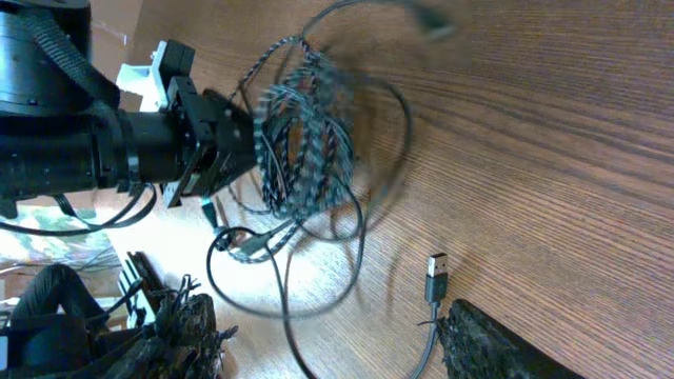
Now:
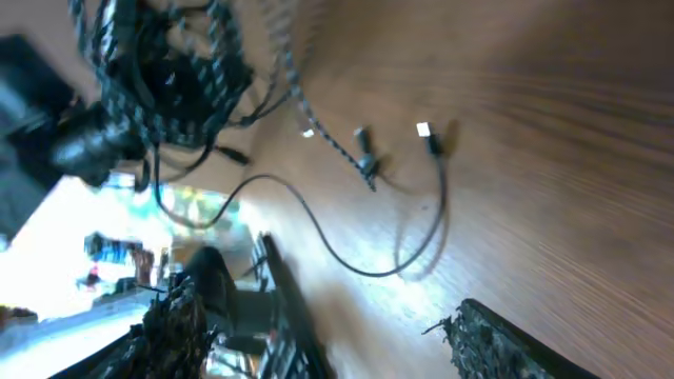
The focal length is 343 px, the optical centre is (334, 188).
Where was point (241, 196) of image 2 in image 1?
[98, 205]
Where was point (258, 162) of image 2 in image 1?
hidden
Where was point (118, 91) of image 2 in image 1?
moved
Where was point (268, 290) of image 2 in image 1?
[145, 323]
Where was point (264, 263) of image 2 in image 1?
[139, 291]
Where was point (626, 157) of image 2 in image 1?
[538, 160]
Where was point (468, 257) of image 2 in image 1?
[387, 268]
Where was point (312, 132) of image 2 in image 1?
hidden
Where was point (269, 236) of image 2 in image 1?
[140, 253]
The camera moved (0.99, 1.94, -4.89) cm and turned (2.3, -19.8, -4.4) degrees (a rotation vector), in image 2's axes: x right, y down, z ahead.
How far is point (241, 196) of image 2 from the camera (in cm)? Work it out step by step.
In image 1: (98, 205)
Lens distortion: small
With the camera's turn undone = (98, 205) rotated by (-2.3, 19.8, 4.4) degrees = (243, 204)
Parallax in y = 204 - 196 = 8 px, too small to triangulate
Estimated depth ~ 94.1 cm
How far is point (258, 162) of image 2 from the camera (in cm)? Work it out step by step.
In image 1: hidden, so can't triangulate
Estimated depth ~ 86.2 cm
